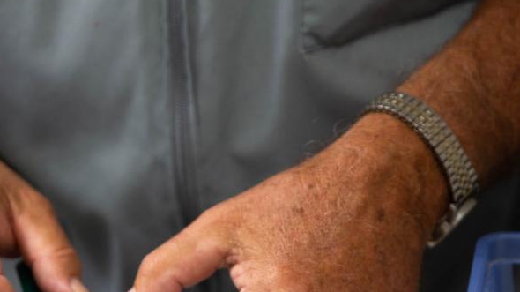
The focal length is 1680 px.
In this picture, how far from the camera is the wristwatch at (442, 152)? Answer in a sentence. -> The range from the camera to the wristwatch at (442, 152) is 31.3 inches.
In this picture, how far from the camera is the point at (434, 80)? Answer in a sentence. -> The range from the camera to the point at (434, 80) is 32.1 inches.
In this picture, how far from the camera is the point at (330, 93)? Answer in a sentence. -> The range from the camera to the point at (330, 93) is 34.5 inches.
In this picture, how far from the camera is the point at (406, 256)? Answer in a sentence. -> The range from the camera to the point at (406, 256) is 30.4 inches.
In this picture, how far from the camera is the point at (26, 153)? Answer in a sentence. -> The range from the camera to the point at (26, 153) is 36.3 inches.
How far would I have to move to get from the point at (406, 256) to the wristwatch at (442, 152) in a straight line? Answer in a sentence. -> Between the point at (406, 256) and the wristwatch at (442, 152), the distance is 2.3 inches.
